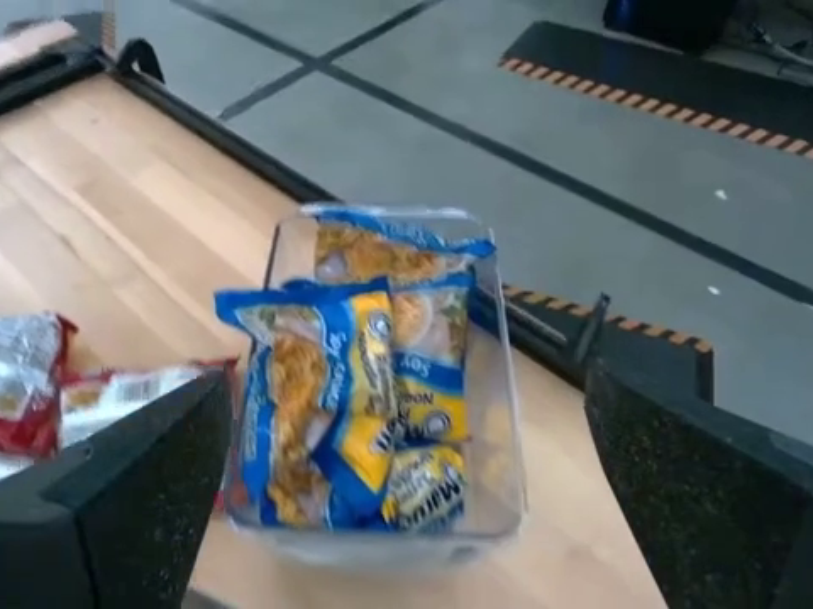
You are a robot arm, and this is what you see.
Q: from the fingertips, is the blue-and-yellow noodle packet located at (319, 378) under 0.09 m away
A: no
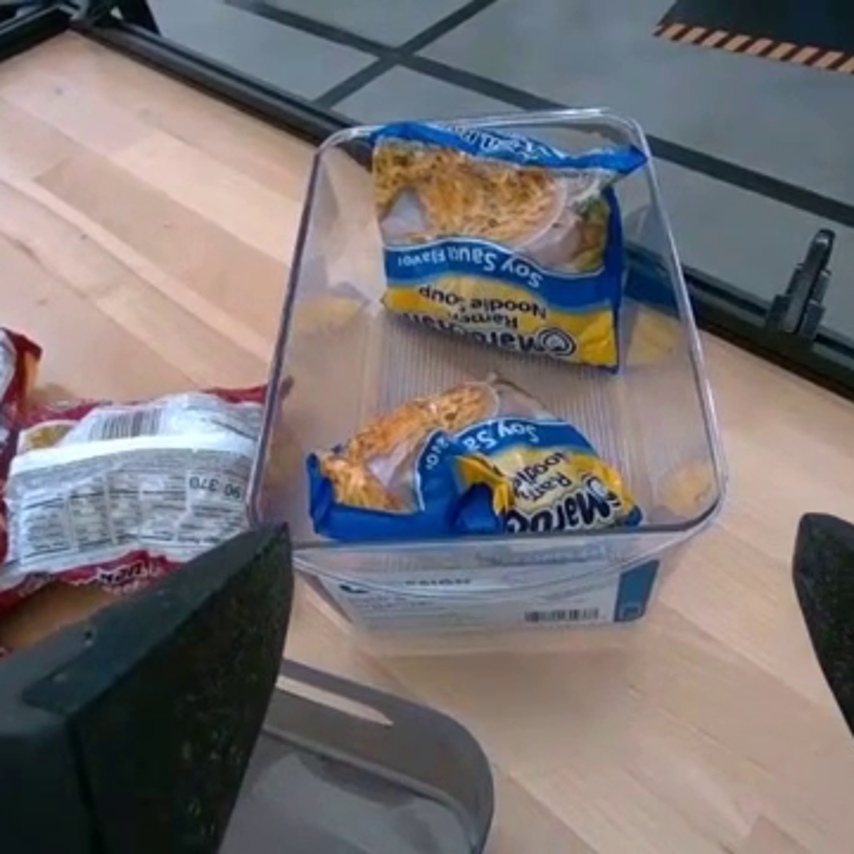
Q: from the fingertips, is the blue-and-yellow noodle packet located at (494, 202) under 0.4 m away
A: yes
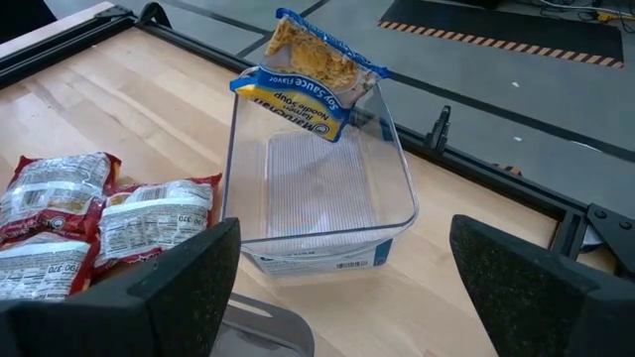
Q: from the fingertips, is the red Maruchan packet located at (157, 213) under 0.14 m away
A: no
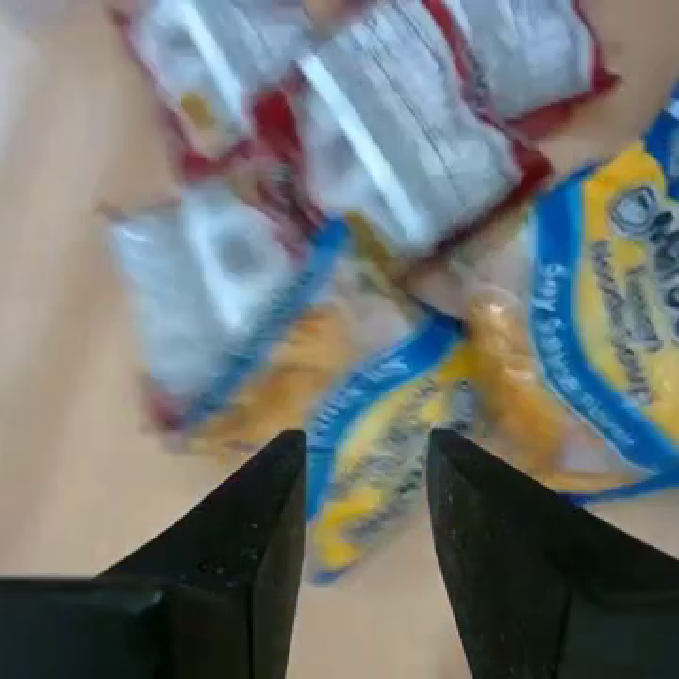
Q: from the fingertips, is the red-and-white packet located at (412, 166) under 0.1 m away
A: no
